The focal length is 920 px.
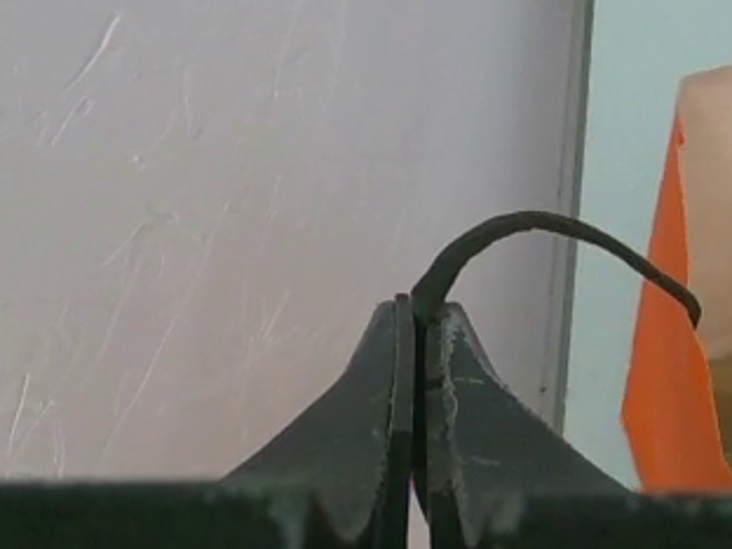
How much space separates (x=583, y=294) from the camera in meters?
0.590

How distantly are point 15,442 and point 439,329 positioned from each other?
0.286 metres

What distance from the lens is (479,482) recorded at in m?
0.077

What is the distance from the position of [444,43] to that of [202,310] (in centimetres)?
26.8

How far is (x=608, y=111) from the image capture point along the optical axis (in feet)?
2.059

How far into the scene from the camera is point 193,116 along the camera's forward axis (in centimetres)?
44.4

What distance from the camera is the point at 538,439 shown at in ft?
0.288

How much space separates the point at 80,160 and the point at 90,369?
0.289 ft

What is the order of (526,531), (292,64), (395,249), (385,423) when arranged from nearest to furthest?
(526,531) → (385,423) → (292,64) → (395,249)

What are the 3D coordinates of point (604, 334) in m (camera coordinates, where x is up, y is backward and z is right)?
(-0.037, -0.568, 0.149)

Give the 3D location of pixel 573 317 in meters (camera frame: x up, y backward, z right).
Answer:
(-0.028, -0.589, 0.135)

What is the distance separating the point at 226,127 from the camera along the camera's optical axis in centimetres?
45.7

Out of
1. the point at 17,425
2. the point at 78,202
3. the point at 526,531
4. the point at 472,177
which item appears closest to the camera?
the point at 526,531

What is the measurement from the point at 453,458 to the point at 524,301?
1.780 ft

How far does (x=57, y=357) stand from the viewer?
0.382 meters

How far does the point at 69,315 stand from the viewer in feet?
1.270

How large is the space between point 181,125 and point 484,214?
239mm

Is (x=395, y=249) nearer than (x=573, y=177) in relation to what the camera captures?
Yes

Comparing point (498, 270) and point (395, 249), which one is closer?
point (395, 249)

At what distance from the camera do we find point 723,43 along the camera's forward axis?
58.2 centimetres

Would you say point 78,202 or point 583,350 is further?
point 583,350

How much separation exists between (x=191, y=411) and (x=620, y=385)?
26.1 centimetres

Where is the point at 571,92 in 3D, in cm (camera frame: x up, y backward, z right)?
(14.0, -68.6, 15.8)
